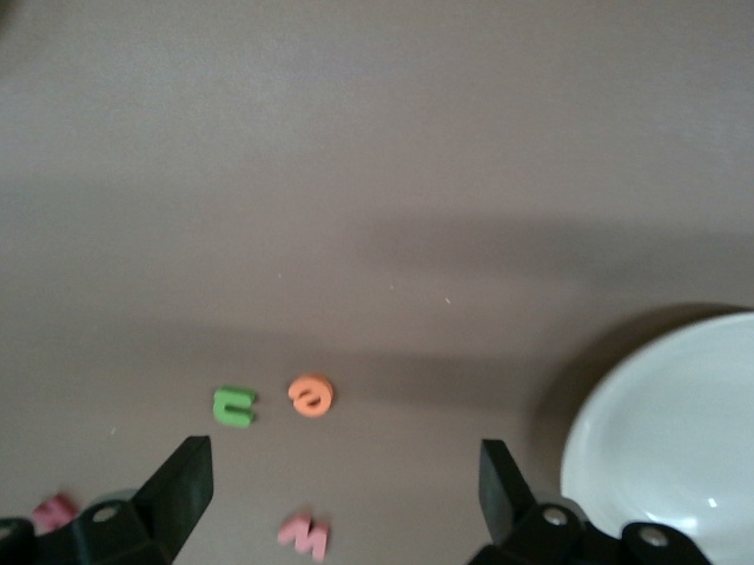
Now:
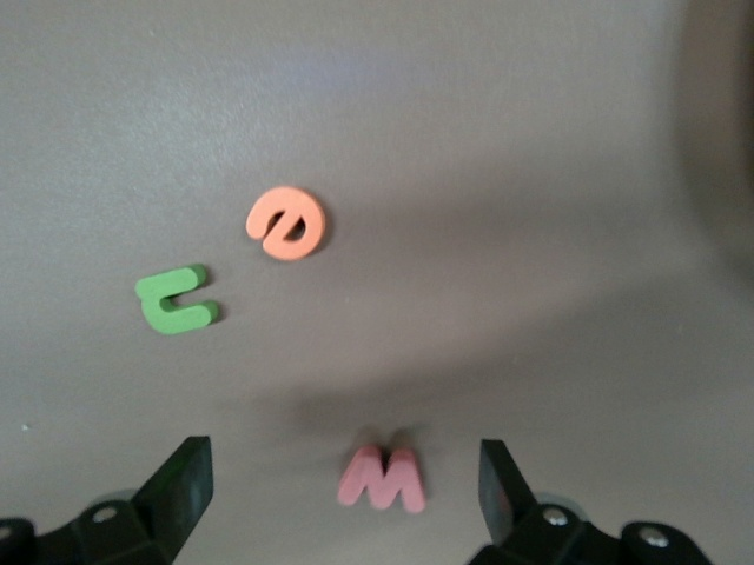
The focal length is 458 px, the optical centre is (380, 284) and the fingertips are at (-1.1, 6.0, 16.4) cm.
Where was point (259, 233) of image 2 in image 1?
[293, 397]
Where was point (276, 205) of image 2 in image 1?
[308, 387]
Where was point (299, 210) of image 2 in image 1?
[319, 393]
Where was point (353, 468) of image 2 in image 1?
[291, 524]
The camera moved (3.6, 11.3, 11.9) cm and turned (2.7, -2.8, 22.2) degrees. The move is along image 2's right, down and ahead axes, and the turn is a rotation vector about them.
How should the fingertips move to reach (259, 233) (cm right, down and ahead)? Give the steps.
Same point in image 1: (293, 397)
Lens distortion: small
With the camera's turn undone = (293, 397) rotated by (-2.7, 2.8, -22.2) degrees = (368, 440)
Disparity in y = 440 - 233 = 207 px
Pixels from centre = 440 - 284 = 156 px
Depth = (focal length * move down - pixels from centre * move ahead) / disparity = (458 * 11.3 - 156 * 11.9) / 207 = (5175.4 - 1856.4) / 207 = 3319 / 207 = 16.0 cm
Right of the camera = (x - centre x) * depth / focal length = (259 - 380) * 16.0 / 458 = -4.2 cm
Down from the camera = (y - centre y) * depth / focal length = (233 - 284) * 16.0 / 458 = -1.8 cm
Offset = (right, down, depth) - fingertips = (-4.2, -1.8, 16.0) - (-1.1, 6.0, 16.4) = (-3.1, -7.8, -0.4) cm
Between the fingers? no
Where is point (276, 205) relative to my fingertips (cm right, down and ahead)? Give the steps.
Same point in image 1: (308, 387)
Lens distortion: small
With the camera's turn undone = (308, 387) rotated by (-2.7, 2.8, -22.2) degrees = (378, 424)
Disparity in y = 424 - 205 = 219 px
Pixels from centre = 424 - 284 = 140 px
Depth = (focal length * move down - pixels from centre * move ahead) / disparity = (458 * 11.3 - 140 * 11.9) / 219 = (5175.4 - 1666) / 219 = 3509.4 / 219 = 16.0 cm
Right of the camera = (x - centre x) * depth / focal length = (276 - 380) * 16.0 / 458 = -3.6 cm
Down from the camera = (y - centre y) * depth / focal length = (205 - 284) * 16.0 / 458 = -2.8 cm
Offset = (right, down, depth) - fingertips = (-3.6, -2.8, 16.0) - (-1.1, 6.0, 16.4) = (-2.5, -8.8, -0.4) cm
Between the fingers? no
